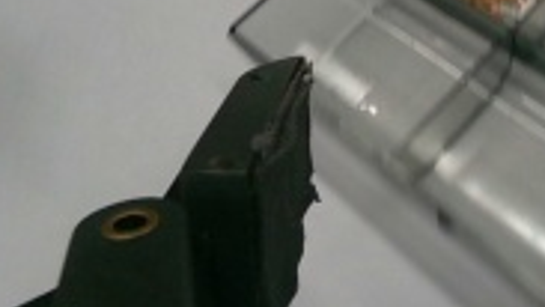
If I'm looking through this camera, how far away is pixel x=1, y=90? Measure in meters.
0.296 meters, roughly.
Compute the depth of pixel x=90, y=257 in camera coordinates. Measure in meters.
It's roughly 0.070 meters from the lens.
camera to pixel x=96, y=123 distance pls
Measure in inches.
Roughly 10.6 inches from the viewpoint.
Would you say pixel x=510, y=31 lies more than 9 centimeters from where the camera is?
yes
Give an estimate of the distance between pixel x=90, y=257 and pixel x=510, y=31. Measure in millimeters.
It comes to 161 millimeters.
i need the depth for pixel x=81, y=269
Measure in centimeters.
Estimated at 6.8 centimeters.
